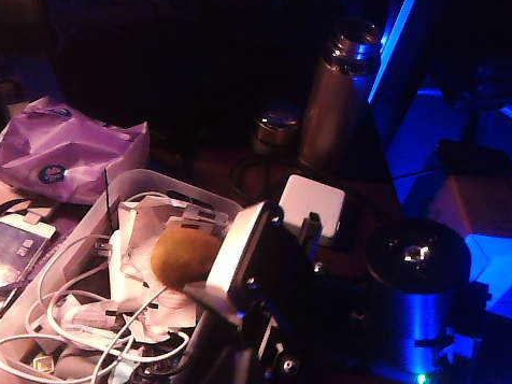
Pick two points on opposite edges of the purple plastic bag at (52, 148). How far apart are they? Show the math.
Actual size ~ 14.0 cm
Edges: (2, 135), (130, 169)
Size in the image = sqrt((130 - 2)**2 + (169 - 135)**2) = 132 px
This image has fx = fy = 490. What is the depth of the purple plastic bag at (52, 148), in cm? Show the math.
Distance = focal length * actual size / size in the image = 490 * 14.0 / 132 = 52.0 cm
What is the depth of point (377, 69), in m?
0.584
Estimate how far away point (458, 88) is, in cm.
173.2
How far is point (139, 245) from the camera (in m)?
0.483
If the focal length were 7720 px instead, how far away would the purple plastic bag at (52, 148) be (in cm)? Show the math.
Distance = focal length * actual size / size in the image = 7720 * 14.0 / 132 = 818.8 cm
